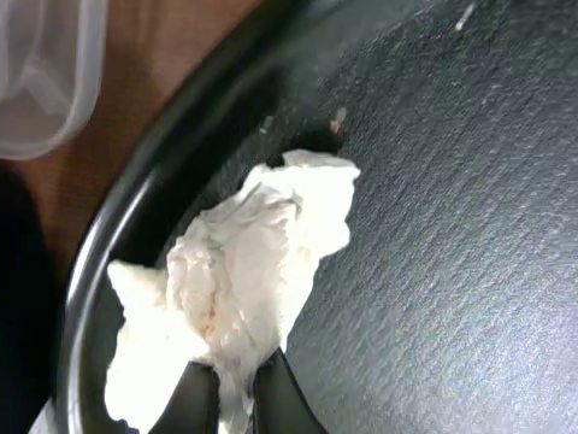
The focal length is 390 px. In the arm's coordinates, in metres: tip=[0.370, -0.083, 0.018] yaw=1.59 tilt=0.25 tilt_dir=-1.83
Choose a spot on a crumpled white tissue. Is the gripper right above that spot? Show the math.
Crumpled white tissue: pixel (241, 271)
Going straight down, the gripper lands at: (255, 305)
Gap right in the image ≈ 0.000 m
Gap up in the image ≈ 0.023 m
Image right, in the arm's axes = (cos(yaw), sin(yaw)) = (cos(1.59), sin(1.59)) = (-0.019, 1.000)
Image up, in the arm's axes = (-sin(yaw), cos(yaw)) = (-1.000, -0.019)
Move = gap right × image right + gap up × image up = 0.000 × (-0.019, 1.000) + 0.023 × (-1.000, -0.019) = (-0.023, 0.000) m
New position = tip + move = (0.370, -0.083) + (-0.023, 0.000) = (0.347, -0.083) m
Distance to move = √((-0.023)² + 0.000²) = 0.023 m
Lined up (within 0.02 m)? 0.023 ≥ 0.02, so no
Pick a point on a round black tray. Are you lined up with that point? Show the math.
Round black tray: pixel (458, 242)
Going straight down, the gripper lands at: (255, 305)
Gap right in the image ≈ 0.050 m
Gap up in the image ≈ 0.027 m
Image right, in the arm's axes = (cos(yaw), sin(yaw)) = (cos(1.59), sin(1.59)) = (-0.019, 1.000)
Image up, in the arm's axes = (-sin(yaw), cos(yaw)) = (-1.000, -0.019)
Move = gap right × image right + gap up × image up = 0.050 × (-0.019, 1.000) + 0.027 × (-1.000, -0.019) = (-0.028, 0.049) m
New position = tip + move = (0.370, -0.083) + (-0.028, 0.049) = (0.342, -0.034) m
Distance to move = √((-0.028)² + 0.049²) = 0.056 m
Lined up (within 0.02 m)? 0.056 ≥ 0.02, so no
